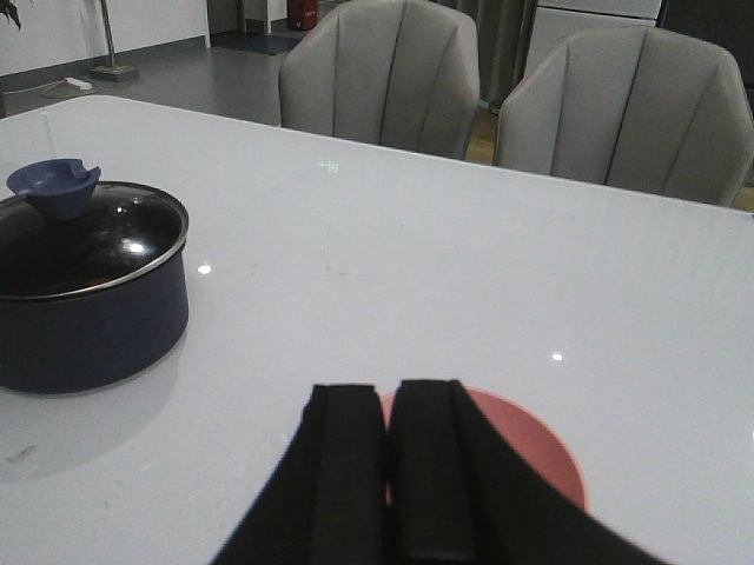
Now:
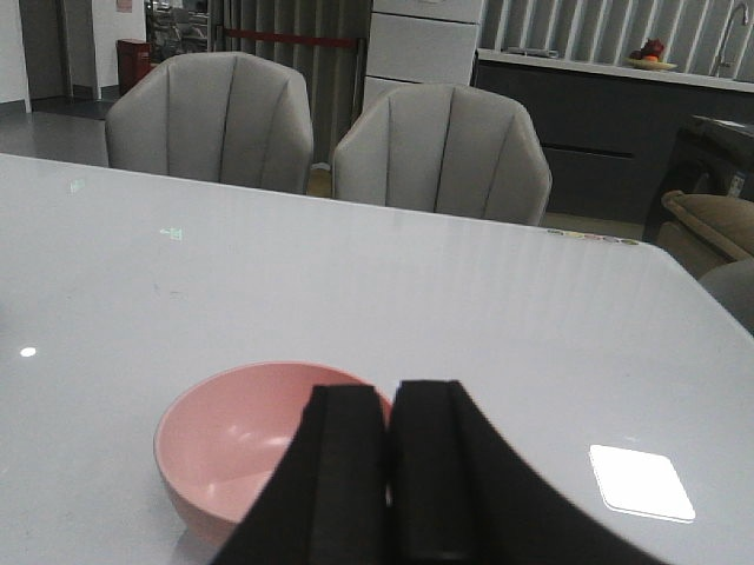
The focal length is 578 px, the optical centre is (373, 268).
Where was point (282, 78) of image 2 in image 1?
[450, 24]
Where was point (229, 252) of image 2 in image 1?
[393, 229]
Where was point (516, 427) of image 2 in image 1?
[703, 474]
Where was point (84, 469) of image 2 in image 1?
[266, 460]
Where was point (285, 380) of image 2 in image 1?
hidden
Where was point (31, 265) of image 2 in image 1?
[218, 235]
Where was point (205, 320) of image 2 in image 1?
[371, 307]
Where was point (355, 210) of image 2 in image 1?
[523, 181]
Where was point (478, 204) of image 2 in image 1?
[662, 167]
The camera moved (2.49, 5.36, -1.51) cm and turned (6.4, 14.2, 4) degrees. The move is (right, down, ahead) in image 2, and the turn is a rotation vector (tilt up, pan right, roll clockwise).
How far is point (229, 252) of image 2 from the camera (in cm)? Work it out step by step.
Same point in image 1: (393, 229)
Lens distortion: small
With the camera's turn undone = (393, 229) rotated by (-6.4, -14.2, -4) degrees = (247, 298)
Disparity in y = 298 − 252 = 46 px
Pixels from centre = 298 − 268 = 30 px
Depth = (focal length × move down − pixels from centre × move ahead) / disparity = (578 × 5.36 − 30 × (-1.51)) / 46 = (3098.08 − (-45.3)) / 46 = 3143.38 / 46 = 68.3 cm
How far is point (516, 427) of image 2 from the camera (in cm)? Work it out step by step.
Same point in image 1: (703, 474)
Lens distortion: small
With the camera's turn undone = (703, 474) rotated by (-6.4, -14.2, -4) degrees = (557, 506)
Disparity in y = 506 − 427 = 79 px
Pixels from centre = 506 − 268 = 238 px
Depth = (focal length × move down − pixels from centre × move ahead) / disparity = (578 × 5.36 − 238 × (-1.51)) / 79 = (3098.08 − (-359.38)) / 79 = 3457.46 / 79 = 43.8 cm
